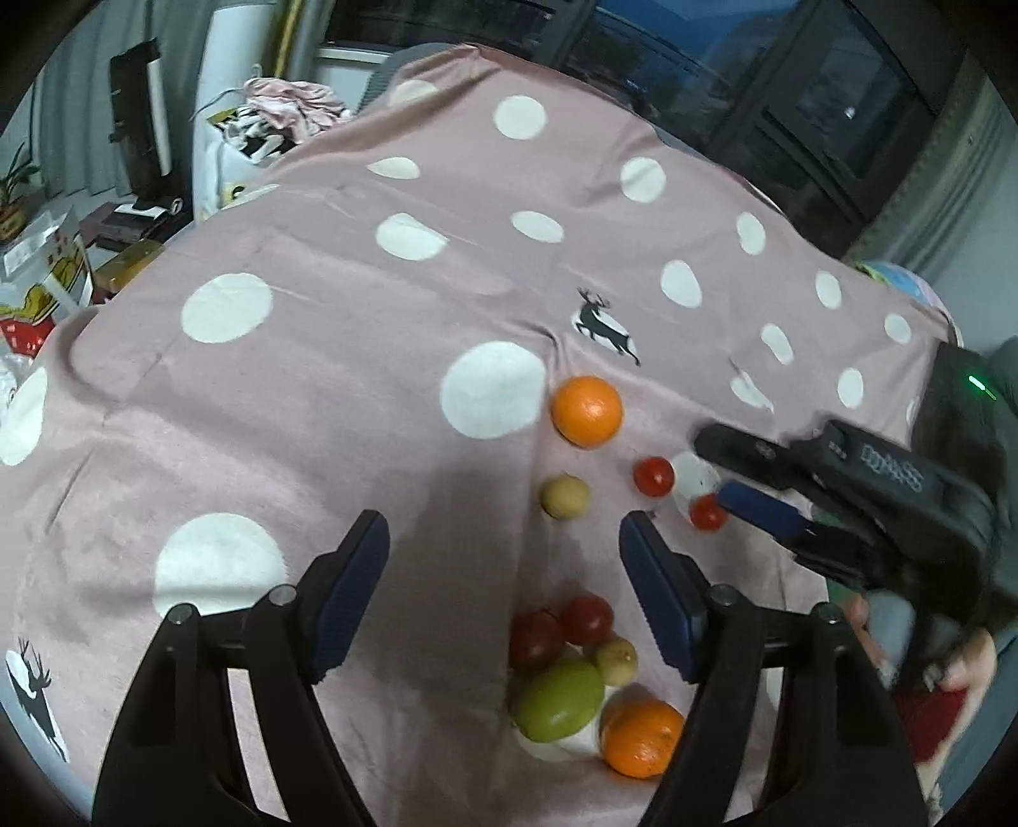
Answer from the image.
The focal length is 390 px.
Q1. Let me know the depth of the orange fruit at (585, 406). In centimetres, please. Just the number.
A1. 23.2

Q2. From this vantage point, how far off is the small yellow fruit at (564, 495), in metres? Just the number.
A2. 0.209

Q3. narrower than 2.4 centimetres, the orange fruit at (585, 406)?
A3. no

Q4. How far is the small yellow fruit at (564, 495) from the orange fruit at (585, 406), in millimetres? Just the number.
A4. 57

